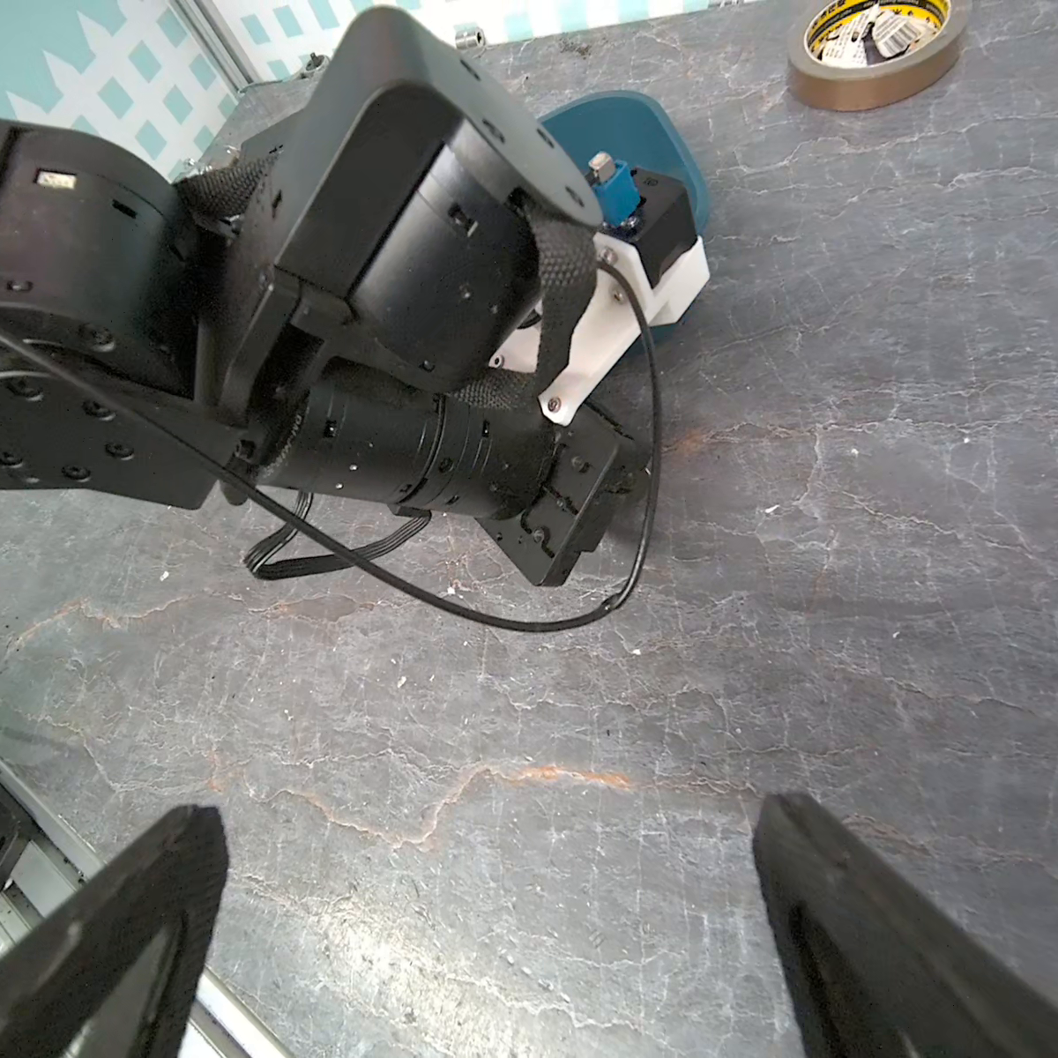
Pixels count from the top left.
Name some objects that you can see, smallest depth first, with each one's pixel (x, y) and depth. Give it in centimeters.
blue plastic bowl: [632, 127]; 37.5 cm
brown tape roll: [815, 83]; 38.0 cm

